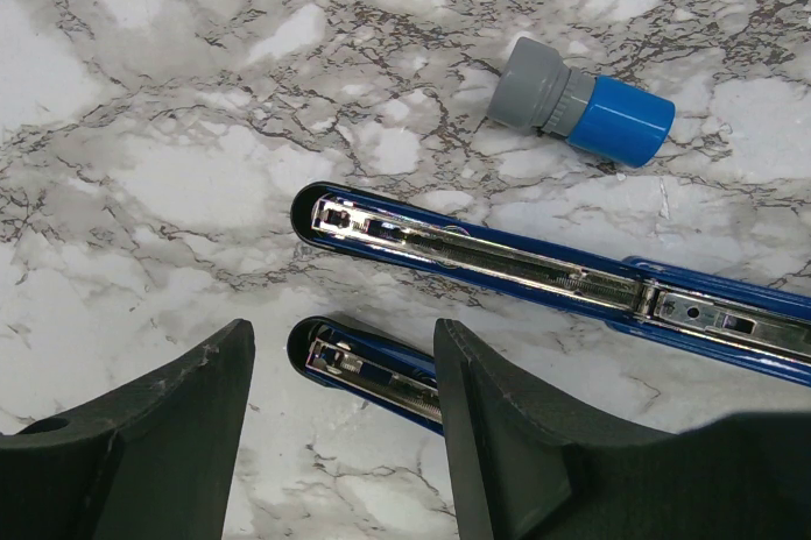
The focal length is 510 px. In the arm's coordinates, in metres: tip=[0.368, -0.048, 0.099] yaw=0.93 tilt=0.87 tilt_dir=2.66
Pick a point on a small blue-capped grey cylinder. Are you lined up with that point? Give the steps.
Small blue-capped grey cylinder: at (586, 108)
Where the gripper would land if lowered straight down: (386, 304)
Error right in the picture ≈ 0.080 m
Error up in the picture ≈ 0.077 m
Picture right, in the arm's axes = (cos(yaw), sin(yaw)) = (cos(0.93), sin(0.93)) = (0.598, 0.802)
Picture up, in the arm's axes = (-sin(yaw), cos(yaw)) = (-0.802, 0.598)
Move = error right · picture right + error up · picture up = 0.080 · (0.598, 0.802) + 0.077 · (-0.802, 0.598) = (-0.014, 0.110) m
New position = tip + move = (0.368, -0.048) + (-0.014, 0.110) = (0.354, 0.062) m
Length of the move = √((-0.014)² + 0.110²) = 0.111 m
Lined up (within 0.02 m)? 0.111 ≥ 0.02, so no
